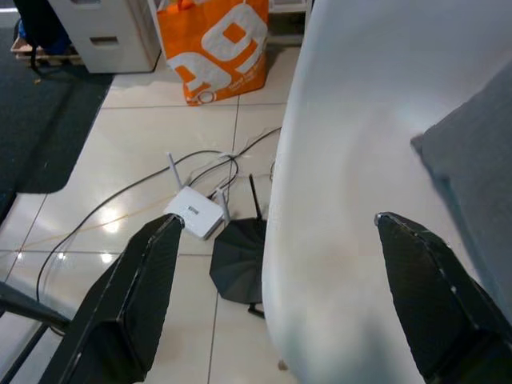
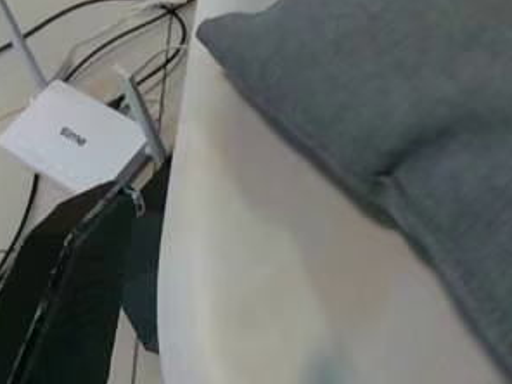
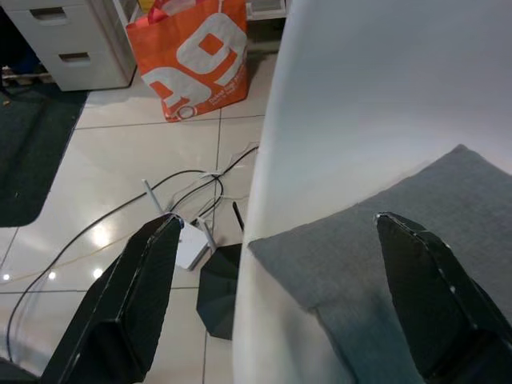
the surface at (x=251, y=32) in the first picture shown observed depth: 1007mm
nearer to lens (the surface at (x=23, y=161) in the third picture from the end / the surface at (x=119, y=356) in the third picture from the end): the surface at (x=119, y=356) in the third picture from the end
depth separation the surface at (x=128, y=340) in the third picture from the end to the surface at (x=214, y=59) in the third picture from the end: 941mm
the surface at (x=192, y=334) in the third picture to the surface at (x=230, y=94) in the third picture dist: 708mm
